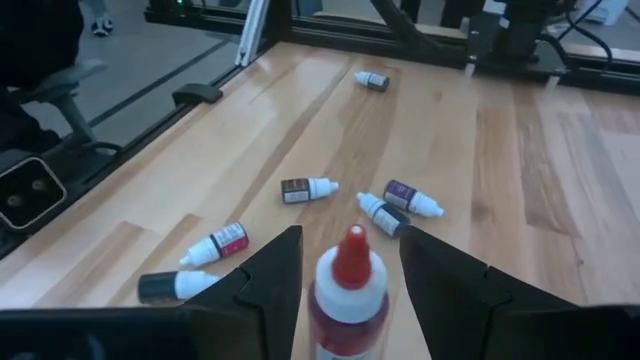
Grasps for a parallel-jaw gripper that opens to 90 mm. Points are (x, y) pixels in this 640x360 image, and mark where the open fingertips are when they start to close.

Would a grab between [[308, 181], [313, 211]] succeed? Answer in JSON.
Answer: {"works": true}

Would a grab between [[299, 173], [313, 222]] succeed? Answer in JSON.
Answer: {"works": true}

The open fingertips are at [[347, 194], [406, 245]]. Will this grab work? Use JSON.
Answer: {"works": true}

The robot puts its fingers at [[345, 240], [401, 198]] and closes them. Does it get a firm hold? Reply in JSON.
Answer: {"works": false, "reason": "blocked"}

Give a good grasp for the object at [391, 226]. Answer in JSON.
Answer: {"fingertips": [[347, 187], [412, 253]]}

